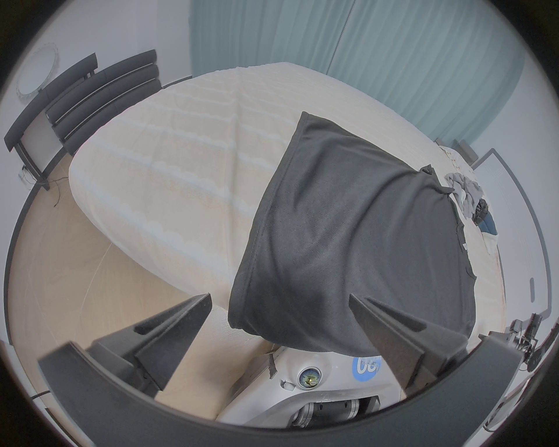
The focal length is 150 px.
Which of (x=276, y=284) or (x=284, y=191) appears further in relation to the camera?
(x=284, y=191)

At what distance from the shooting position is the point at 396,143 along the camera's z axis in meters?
0.410

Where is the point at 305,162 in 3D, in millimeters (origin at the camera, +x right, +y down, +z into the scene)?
(41, -94, 224)

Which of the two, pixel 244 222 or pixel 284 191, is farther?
pixel 284 191

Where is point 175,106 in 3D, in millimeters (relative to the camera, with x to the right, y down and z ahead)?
(-237, -268, 248)

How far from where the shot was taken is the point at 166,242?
0.458 ft

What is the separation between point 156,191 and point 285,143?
21.4cm

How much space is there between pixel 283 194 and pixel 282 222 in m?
0.041

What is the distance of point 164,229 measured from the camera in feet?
0.466

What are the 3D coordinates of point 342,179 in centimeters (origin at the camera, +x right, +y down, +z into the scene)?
(10.0, -6.9, 22.5)

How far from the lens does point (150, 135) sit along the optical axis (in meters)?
0.194

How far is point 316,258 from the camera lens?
6.22 inches

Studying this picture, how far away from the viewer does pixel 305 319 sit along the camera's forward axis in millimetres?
134

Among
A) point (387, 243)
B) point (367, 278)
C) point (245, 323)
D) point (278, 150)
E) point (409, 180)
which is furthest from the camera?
point (409, 180)

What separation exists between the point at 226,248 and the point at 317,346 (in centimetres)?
14.3

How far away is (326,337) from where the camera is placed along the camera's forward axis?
131mm

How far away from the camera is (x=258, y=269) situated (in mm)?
144

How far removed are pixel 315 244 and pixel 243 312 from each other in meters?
0.102

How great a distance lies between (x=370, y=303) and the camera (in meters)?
0.073

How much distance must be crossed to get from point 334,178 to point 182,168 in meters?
0.220

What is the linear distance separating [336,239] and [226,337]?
51.7 cm

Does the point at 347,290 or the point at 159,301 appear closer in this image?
the point at 347,290

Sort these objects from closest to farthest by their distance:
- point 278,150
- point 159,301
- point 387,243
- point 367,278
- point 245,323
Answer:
point 245,323 < point 367,278 < point 387,243 < point 278,150 < point 159,301
